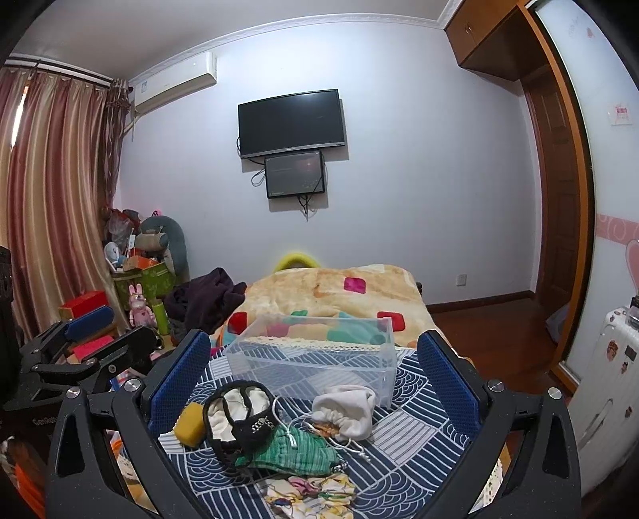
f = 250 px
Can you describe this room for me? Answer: It's a lived-in room with pale walls, a wall-mounted screen, an air conditioner and long striped curtains. In front, a patterned navy cloth holds a clear bin and several small fabric items, with dark gripper jaws reaching in from both sides. Behind it are a colourful blanket and a corner piled with belongings, while a pale suitcase stands near the wooden doorway on the right.
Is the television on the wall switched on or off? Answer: Off
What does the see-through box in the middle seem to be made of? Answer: Clear plastic
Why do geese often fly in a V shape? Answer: Flying in a V lets each goose catch lift from the bird ahead, which saves energy.
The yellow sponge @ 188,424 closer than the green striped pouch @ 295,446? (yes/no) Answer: no
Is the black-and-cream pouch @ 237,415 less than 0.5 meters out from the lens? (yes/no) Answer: yes
